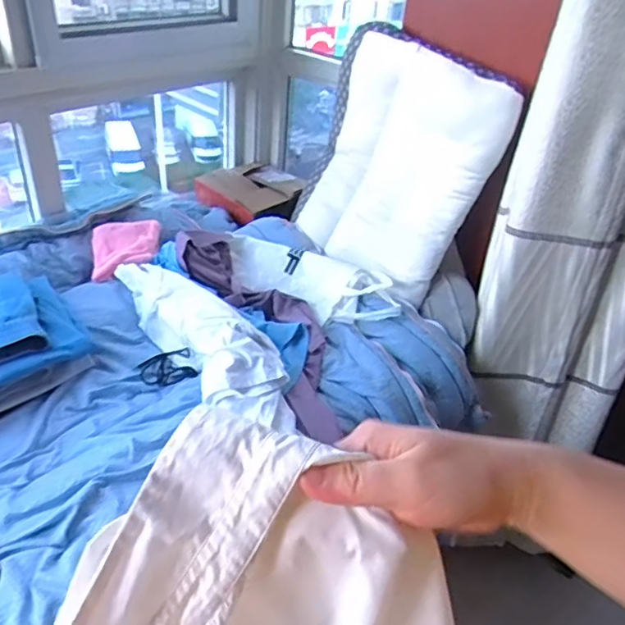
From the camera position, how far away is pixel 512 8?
42.49 inches

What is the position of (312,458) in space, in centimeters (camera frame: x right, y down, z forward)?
(0.0, 7.4, 28.9)

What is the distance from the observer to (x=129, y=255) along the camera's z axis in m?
1.258

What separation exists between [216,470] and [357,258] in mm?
1115

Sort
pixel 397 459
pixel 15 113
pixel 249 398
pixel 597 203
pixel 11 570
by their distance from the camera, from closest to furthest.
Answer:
pixel 397 459 < pixel 11 570 < pixel 249 398 < pixel 597 203 < pixel 15 113

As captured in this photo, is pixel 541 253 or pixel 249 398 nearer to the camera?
pixel 249 398

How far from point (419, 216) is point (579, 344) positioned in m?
0.460

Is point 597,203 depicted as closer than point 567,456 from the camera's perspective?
No

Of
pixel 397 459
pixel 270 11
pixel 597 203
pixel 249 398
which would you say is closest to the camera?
pixel 397 459

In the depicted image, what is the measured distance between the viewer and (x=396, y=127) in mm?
1276

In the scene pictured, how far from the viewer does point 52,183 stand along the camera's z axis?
1309 mm

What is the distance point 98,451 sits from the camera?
0.871 m

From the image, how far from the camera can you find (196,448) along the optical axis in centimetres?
29.4

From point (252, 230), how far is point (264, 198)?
0.656 feet

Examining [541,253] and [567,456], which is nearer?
[567,456]

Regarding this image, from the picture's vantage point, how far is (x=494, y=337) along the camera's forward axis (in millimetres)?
1291

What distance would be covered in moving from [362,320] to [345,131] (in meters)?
0.457

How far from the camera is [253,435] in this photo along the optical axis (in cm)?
29.8

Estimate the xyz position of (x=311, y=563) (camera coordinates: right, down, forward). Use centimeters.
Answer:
(-0.1, 13.4, 30.5)

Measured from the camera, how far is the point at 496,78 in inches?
43.96

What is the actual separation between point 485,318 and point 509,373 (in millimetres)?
160

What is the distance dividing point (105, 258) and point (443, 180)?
0.770 m

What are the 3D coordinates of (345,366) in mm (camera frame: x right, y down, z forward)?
(65, 105, 1117)
